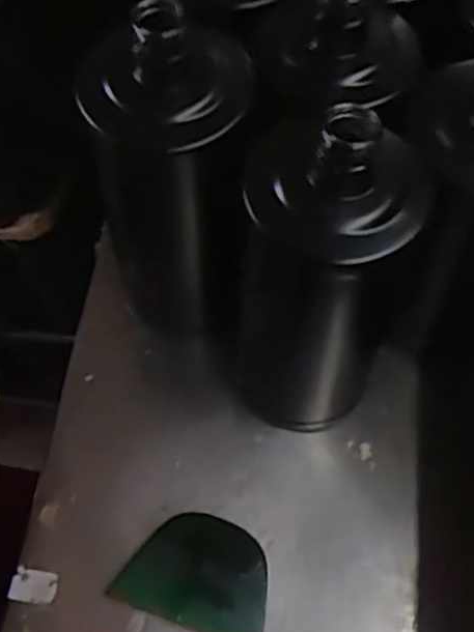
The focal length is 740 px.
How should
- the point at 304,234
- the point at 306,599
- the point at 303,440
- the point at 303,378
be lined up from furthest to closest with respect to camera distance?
the point at 303,378 → the point at 303,440 → the point at 306,599 → the point at 304,234

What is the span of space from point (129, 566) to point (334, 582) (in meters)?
0.108

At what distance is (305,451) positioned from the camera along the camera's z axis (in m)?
0.425

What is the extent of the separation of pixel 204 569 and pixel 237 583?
0.019 meters

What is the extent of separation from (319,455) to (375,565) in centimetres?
6.9

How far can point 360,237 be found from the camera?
291 millimetres

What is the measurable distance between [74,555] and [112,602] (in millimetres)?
33

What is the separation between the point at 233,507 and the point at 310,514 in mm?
42

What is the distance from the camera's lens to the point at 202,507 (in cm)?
40.5

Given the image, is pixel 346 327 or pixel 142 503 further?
pixel 346 327

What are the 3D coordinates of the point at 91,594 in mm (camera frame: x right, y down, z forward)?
(-75, 144, 382)

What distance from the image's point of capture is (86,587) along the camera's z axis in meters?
0.384

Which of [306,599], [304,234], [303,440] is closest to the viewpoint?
[304,234]

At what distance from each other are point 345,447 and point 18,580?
7.58 inches

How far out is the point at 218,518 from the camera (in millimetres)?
397

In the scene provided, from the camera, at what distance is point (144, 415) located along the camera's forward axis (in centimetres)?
43.9

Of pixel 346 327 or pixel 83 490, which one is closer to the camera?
pixel 83 490

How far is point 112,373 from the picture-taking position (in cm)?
45.3

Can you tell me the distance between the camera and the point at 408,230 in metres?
0.294

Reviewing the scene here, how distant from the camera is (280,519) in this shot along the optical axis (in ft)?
1.312

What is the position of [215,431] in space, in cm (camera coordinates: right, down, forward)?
(-1.3, 6.8, 43.4)

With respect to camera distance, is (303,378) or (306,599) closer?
(306,599)

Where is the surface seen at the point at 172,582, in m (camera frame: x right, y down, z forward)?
(-0.033, 0.139, 0.382)
